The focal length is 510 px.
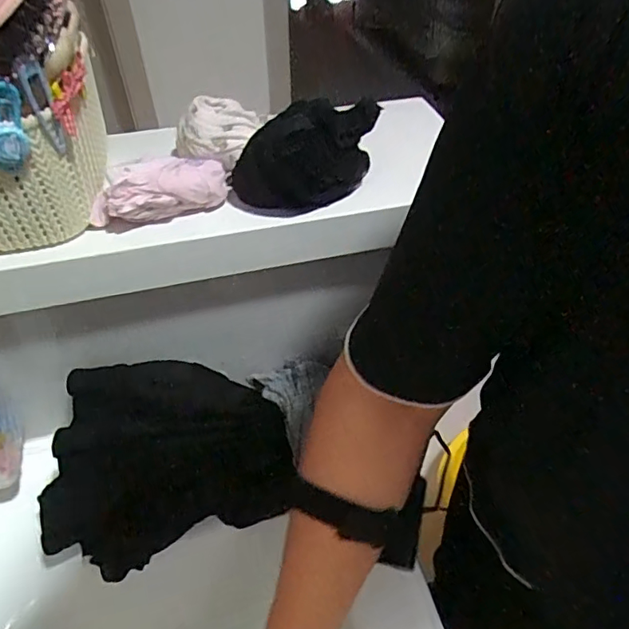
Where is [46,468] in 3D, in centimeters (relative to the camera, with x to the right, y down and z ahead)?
(-27.6, 15.9, 53.0)

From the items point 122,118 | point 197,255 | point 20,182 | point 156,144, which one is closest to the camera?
point 20,182

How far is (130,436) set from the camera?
0.47m

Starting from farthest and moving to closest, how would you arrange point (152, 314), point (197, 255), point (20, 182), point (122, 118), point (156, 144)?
point (122, 118), point (156, 144), point (152, 314), point (197, 255), point (20, 182)

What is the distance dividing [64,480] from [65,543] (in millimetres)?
54

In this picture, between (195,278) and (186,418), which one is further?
(186,418)

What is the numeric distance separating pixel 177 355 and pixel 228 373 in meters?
0.06

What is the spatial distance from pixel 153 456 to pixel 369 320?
0.25 metres

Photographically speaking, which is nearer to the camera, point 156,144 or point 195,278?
point 195,278

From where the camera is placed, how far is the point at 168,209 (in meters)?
0.40

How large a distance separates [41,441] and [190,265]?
11.47 inches

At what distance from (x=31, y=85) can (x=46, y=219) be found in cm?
9.5

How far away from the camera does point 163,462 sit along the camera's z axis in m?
0.48

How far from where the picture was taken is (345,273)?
0.47 m

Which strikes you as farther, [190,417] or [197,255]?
[190,417]

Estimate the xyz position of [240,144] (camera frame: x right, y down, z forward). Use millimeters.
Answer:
(-61, -140, 424)

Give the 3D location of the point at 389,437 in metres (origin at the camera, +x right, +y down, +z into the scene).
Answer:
(0.052, 0.086, 0.359)

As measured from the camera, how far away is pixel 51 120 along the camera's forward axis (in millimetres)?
328

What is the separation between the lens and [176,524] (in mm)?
474

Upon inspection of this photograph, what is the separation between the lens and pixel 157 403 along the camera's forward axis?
0.48 metres

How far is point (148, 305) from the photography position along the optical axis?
0.44m

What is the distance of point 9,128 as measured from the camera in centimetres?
31.1

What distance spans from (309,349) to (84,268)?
249 mm
